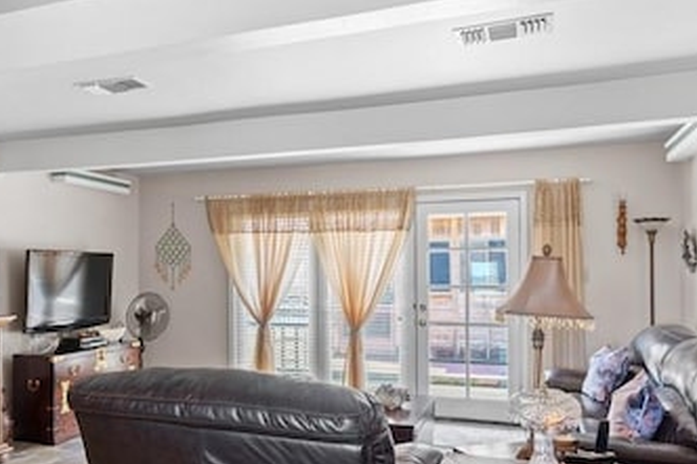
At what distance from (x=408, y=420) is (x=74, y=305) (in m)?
3.10

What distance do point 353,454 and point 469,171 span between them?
392cm

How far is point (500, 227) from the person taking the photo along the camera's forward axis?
5497 millimetres

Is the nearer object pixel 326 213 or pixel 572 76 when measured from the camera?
pixel 572 76

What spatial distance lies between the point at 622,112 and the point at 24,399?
4.47 m

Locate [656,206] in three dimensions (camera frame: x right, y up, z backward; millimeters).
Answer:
(2330, 158, -5207)

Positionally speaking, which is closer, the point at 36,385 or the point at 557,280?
the point at 557,280

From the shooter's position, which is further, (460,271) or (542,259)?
(460,271)

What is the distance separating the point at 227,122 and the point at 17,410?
276cm

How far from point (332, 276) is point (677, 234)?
271 centimetres

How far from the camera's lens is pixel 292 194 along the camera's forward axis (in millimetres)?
5822

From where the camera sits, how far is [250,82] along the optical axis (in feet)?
11.5

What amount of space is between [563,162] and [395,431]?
114 inches

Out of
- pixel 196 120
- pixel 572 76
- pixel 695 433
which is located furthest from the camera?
pixel 196 120

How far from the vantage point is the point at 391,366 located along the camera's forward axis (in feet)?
18.3

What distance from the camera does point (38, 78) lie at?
2439 mm

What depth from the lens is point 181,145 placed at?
427 cm

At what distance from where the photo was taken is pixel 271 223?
19.2 feet

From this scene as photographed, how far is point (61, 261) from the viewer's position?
4919 millimetres

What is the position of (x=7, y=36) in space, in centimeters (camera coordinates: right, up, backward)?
(-131, 74, -236)

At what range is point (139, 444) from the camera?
2.08m

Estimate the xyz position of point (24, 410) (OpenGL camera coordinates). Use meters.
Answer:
(-2.53, -1.38, -4.49)

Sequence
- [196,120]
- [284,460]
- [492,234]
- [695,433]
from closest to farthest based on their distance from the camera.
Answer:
[284,460]
[695,433]
[196,120]
[492,234]
